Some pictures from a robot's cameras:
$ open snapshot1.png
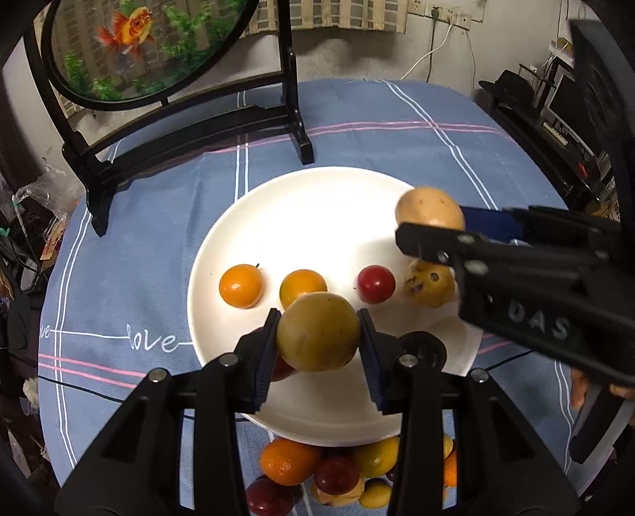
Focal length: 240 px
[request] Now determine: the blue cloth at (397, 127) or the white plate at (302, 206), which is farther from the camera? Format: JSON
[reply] {"estimate": "blue cloth"}
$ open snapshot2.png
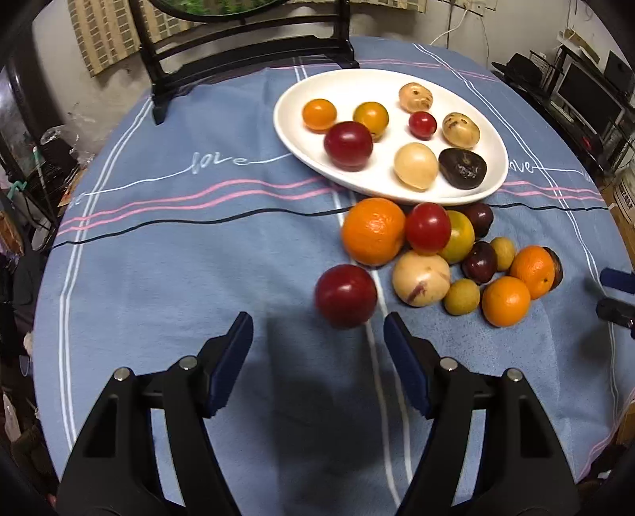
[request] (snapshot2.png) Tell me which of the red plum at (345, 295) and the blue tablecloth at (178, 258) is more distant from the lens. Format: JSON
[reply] {"estimate": "blue tablecloth"}
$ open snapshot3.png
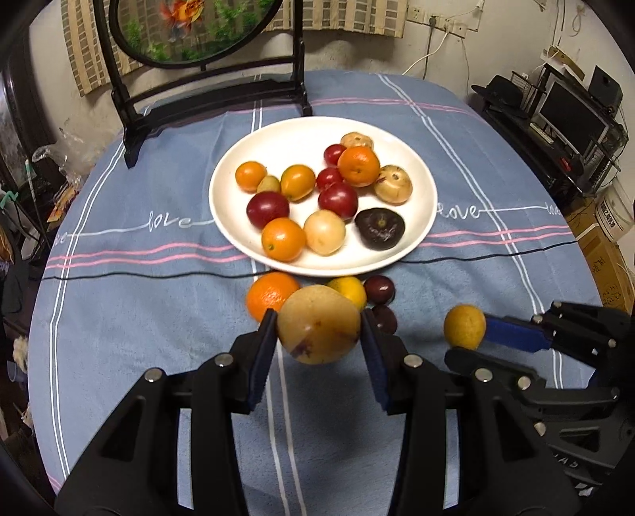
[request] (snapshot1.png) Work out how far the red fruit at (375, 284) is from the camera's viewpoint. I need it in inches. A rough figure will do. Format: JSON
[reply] {"estimate_in": 7}
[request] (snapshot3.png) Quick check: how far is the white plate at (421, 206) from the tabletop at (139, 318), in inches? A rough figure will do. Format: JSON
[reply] {"estimate_in": 13}
